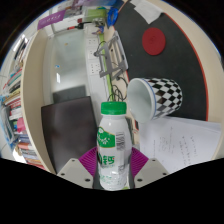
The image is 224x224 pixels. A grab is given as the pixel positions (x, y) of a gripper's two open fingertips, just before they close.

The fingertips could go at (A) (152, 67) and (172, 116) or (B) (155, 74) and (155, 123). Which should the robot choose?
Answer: B

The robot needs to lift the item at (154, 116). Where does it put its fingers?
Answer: [[144, 75], [153, 122]]

